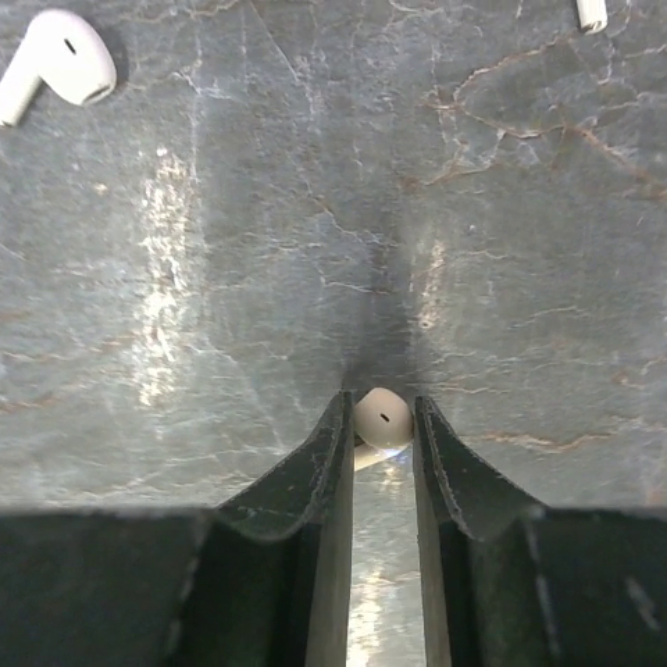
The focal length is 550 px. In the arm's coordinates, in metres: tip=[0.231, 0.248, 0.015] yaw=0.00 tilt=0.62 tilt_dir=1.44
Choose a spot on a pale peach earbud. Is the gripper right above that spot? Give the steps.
Pale peach earbud: at (384, 418)
Where the gripper would land: (386, 410)
Error right in the picture: about -0.001 m
Error up in the picture: about -0.001 m
Picture right, in the arm's axes = (cos(yaw), sin(yaw)) = (cos(0.00), sin(0.00)) = (1.000, 0.000)
Picture up, in the arm's axes = (-sin(yaw), cos(yaw)) = (0.000, 1.000)
Move = error right * picture right + error up * picture up = -0.001 * (1.000, 0.000) + (-0.001) * (0.000, 1.000) = (-0.001, -0.001) m
Goal = tip + move = (0.231, 0.248) + (-0.001, -0.001) = (0.230, 0.247) m
Distance to move = sqrt((-0.001)^2 + (-0.001)^2) = 0.001 m
Lined up (within 0.02 m)? 0.001 < 0.02, so yes
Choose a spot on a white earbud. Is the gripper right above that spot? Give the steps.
White earbud: at (56, 63)
Where the gripper would land: (386, 410)
Error right in the picture: about -0.070 m
Error up in the picture: about 0.085 m
Picture right, in the arm's axes = (cos(yaw), sin(yaw)) = (cos(0.00), sin(0.00)) = (1.000, 0.000)
Picture up, in the arm's axes = (-sin(yaw), cos(yaw)) = (0.000, 1.000)
Move = error right * picture right + error up * picture up = -0.070 * (1.000, 0.000) + 0.085 * (0.000, 1.000) = (-0.070, 0.085) m
Goal = tip + move = (0.231, 0.248) + (-0.070, 0.085) = (0.161, 0.333) m
Distance to move = sqrt((-0.070)^2 + 0.085^2) = 0.110 m
Lined up (within 0.02 m)? 0.110 >= 0.02, so no
